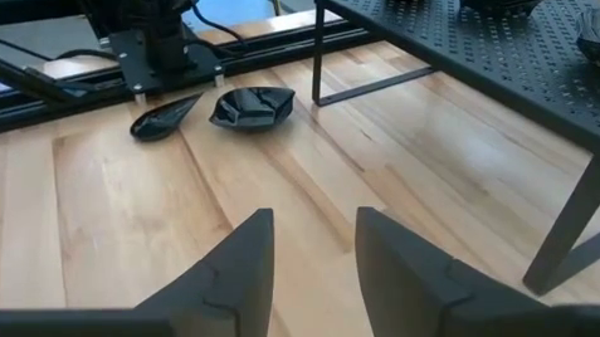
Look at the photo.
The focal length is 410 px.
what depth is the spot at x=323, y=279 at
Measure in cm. 31.8
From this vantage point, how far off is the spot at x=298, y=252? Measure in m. 0.338
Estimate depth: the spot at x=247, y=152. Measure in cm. 43.7
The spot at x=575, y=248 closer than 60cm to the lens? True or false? True.
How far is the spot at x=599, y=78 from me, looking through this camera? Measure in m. 0.280
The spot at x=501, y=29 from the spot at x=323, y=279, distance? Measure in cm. 25.3
